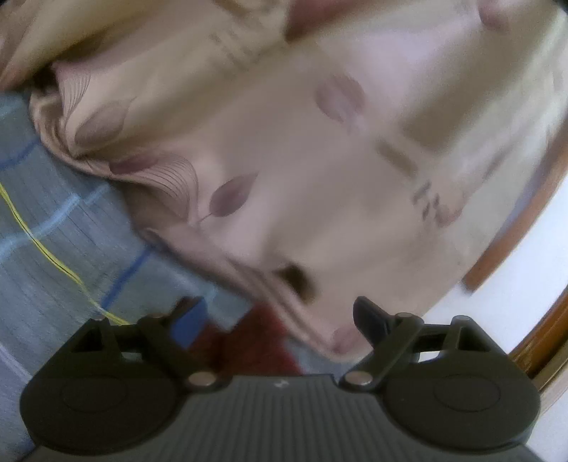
the camera and the point at (x=116, y=239) less than 14 centimetres apart? Answer in JSON.
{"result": false}
Which is at less depth: the point at (x=507, y=208) or the point at (x=141, y=255)? Answer in JSON.
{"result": "point at (x=141, y=255)"}
From where this photo was taken, how far away is the point at (x=251, y=280) (cm)? Answer in JSON.
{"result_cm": 39.6}
Compute the depth of the point at (x=76, y=321) in camera coordinates. Give it in cm. Answer in JSON.
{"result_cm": 15.2}
So how far away from us is the point at (x=489, y=96) in this picture (cm)? Answer in JSON.
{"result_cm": 31.5}
How far from the point at (x=116, y=239) is the point at (x=507, y=208) (cm)? Answer in JSON.
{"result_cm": 71.9}
